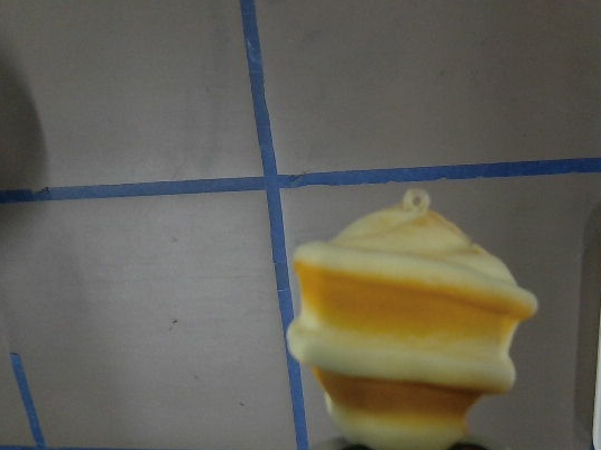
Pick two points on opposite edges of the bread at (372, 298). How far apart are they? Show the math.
True size ≈ 4.9 cm
Edge pixels: (319, 241), (471, 405)
Apparent size = √((471 - 319)² + (405 - 241)²) = 224 px
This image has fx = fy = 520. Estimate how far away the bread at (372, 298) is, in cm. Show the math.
Distance from the camera = focal length · true size / apparent size = 520 · 4.9 / 224 = 11.4 cm
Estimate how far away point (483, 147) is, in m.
0.35
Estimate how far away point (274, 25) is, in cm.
34.6
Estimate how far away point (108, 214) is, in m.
0.40
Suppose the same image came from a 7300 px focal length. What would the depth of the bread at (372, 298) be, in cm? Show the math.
Distance from the camera = focal length · true size / apparent size = 7300 · 4.9 / 224 = 159.7 cm
